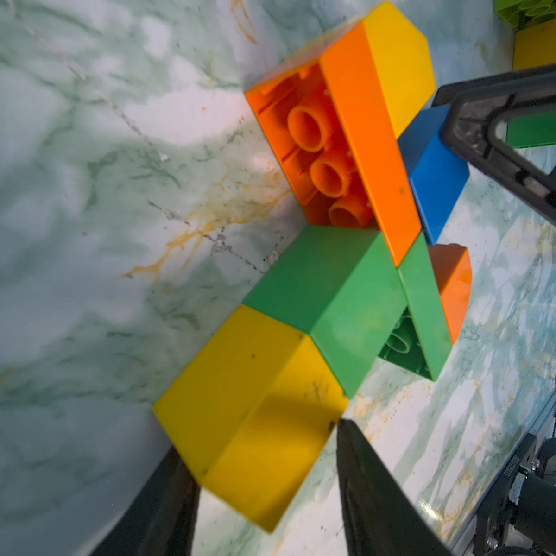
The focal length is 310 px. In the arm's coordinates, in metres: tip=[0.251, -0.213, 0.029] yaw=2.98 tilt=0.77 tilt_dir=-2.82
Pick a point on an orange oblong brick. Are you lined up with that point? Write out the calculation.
Orange oblong brick: pixel (364, 144)
Going straight down, the gripper lands at: (264, 437)
Gap right in the image ≈ 0.023 m
Gap up in the image ≈ 0.081 m
Image right, in the arm's axes = (cos(yaw), sin(yaw)) = (cos(2.98), sin(2.98)) = (-0.987, 0.161)
Image up, in the arm's axes = (-sin(yaw), cos(yaw)) = (-0.161, -0.987)
Move = gap right × image right + gap up × image up = 0.023 × (-0.987, 0.161) + 0.081 × (-0.161, -0.987) = (-0.036, -0.076) m
Goal = tip + move = (0.251, -0.213) + (-0.036, -0.076) = (0.215, -0.289) m
Distance to move = √((-0.036)² + (-0.076)²) = 0.084 m
Lined up (within 0.02 m)? 0.084 ≥ 0.02, so no
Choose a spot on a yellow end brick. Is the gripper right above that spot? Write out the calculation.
Yellow end brick: pixel (239, 408)
Going straight down, the gripper lands at: (264, 437)
Gap right in the image ≈ -0.014 m
Gap up in the image ≈ 0.019 m
Image right, in the arm's axes = (cos(yaw), sin(yaw)) = (cos(2.98), sin(2.98)) = (-0.987, 0.161)
Image up, in the arm's axes = (-sin(yaw), cos(yaw)) = (-0.161, -0.987)
Move = gap right × image right + gap up × image up = -0.014 × (-0.987, 0.161) + 0.019 × (-0.161, -0.987) = (0.011, -0.021) m
Goal = tip + move = (0.251, -0.213) + (0.011, -0.021) = (0.262, -0.234) m
Distance to move = √(0.011² + (-0.021)²) = 0.024 m
Lined up (within 0.02 m)? 0.024 ≥ 0.02, so no
